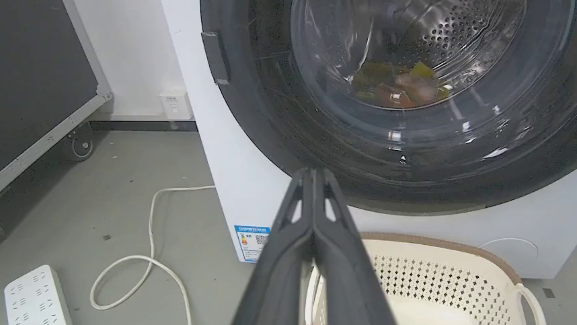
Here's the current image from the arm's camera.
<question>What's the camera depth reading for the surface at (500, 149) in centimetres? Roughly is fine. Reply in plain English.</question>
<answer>39 centimeters.</answer>
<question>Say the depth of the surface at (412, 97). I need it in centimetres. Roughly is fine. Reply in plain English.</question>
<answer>It's 44 centimeters away.</answer>
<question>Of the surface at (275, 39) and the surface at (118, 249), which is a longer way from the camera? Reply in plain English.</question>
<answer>The surface at (118, 249), it's more distant.</answer>
